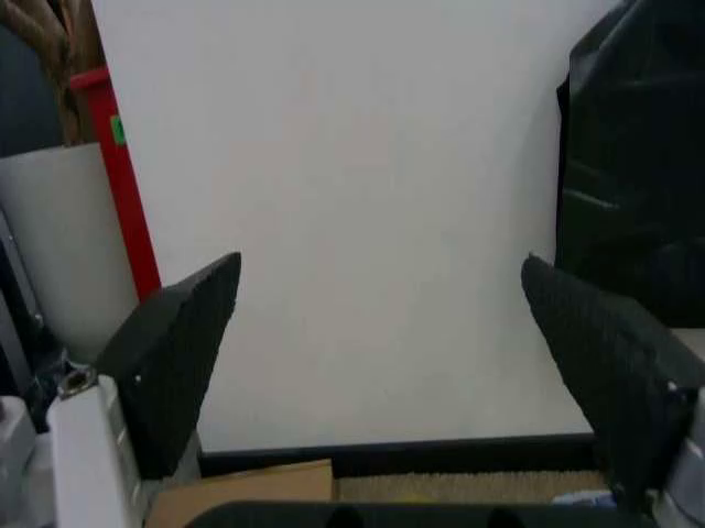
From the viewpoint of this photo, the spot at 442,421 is 61.4 cm away.
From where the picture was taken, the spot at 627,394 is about 8.1 cm away.
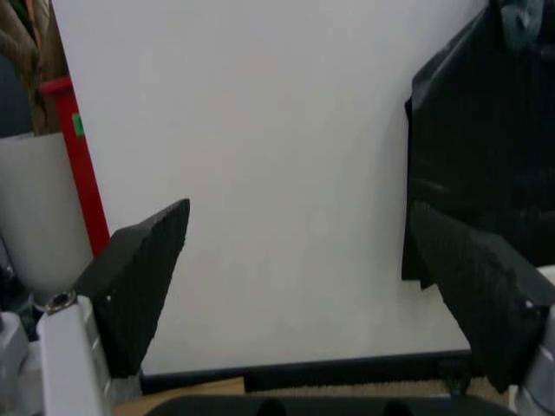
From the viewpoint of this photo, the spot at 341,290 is 60.6 cm away.
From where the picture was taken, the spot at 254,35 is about 49.4 cm away.
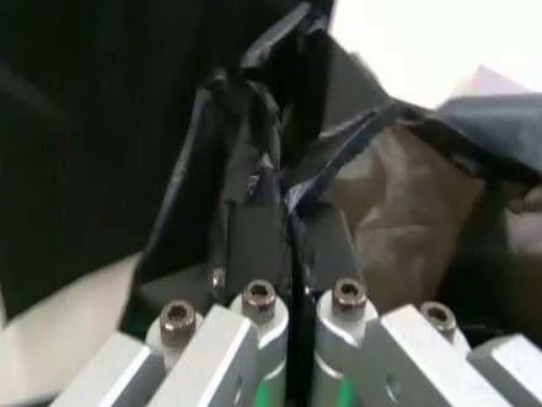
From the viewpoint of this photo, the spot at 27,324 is 41.7 cm away.
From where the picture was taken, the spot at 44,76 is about 28.3 cm away.
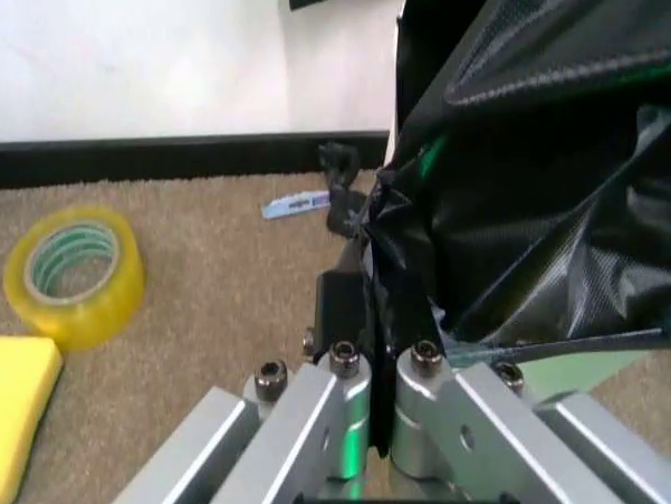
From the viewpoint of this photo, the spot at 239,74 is 45.6 cm away.
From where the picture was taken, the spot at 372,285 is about 11.7 cm away.
